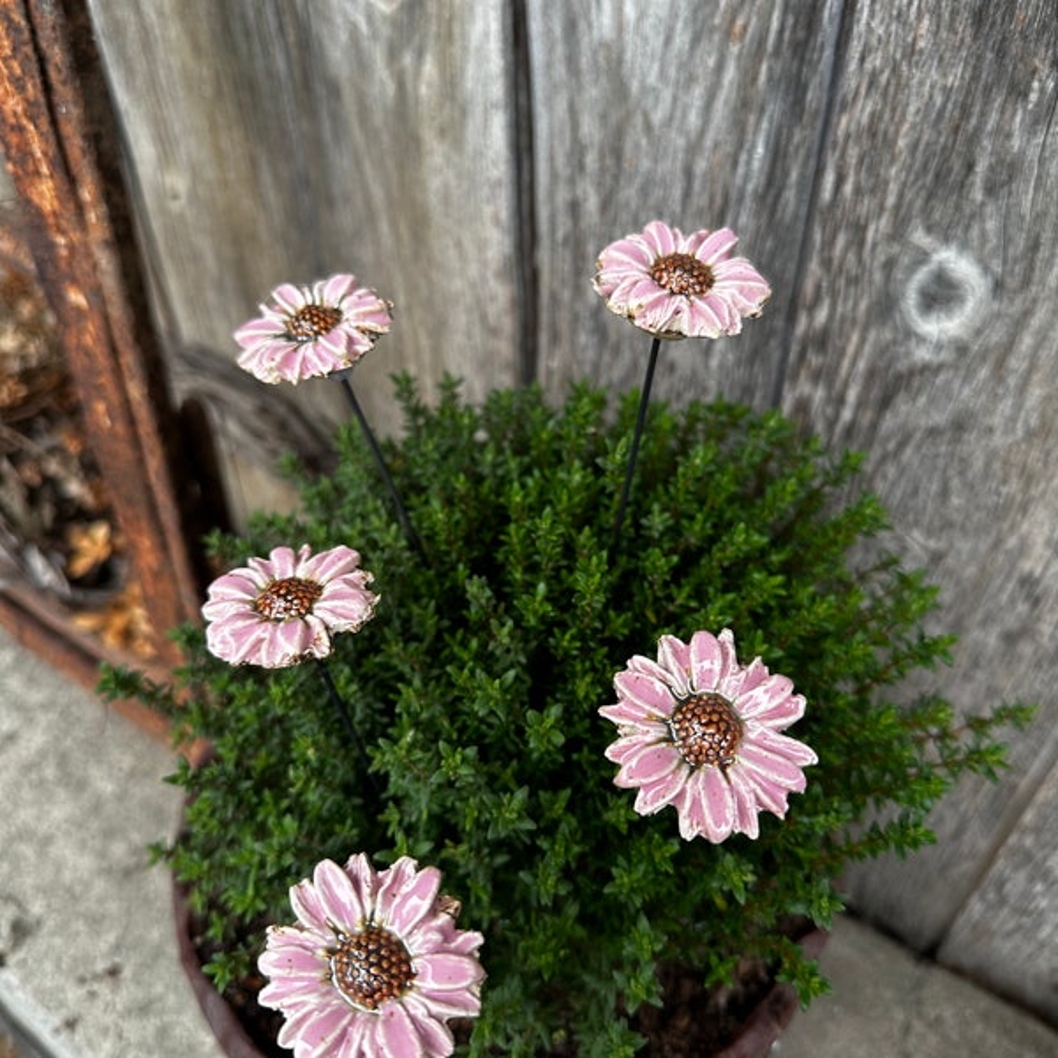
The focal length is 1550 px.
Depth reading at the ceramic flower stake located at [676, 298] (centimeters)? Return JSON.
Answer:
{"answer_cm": 44.9}
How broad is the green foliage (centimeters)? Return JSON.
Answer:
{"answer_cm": 25.8}
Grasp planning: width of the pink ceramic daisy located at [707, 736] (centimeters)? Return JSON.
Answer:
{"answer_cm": 5.2}
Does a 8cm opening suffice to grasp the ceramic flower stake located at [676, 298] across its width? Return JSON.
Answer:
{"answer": true}
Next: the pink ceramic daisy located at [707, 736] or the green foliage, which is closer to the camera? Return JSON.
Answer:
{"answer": "pink ceramic daisy"}
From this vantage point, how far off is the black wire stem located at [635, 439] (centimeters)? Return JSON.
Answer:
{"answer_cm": 47.9}
